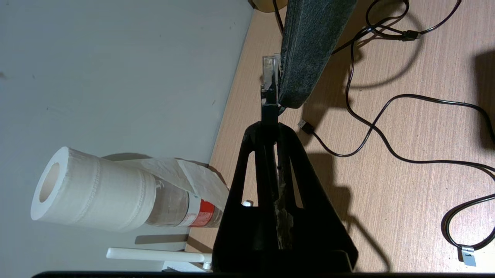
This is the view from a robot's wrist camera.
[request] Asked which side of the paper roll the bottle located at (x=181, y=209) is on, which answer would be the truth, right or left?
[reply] Right
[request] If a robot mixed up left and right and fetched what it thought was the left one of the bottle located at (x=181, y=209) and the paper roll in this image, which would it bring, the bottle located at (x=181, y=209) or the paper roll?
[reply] The bottle
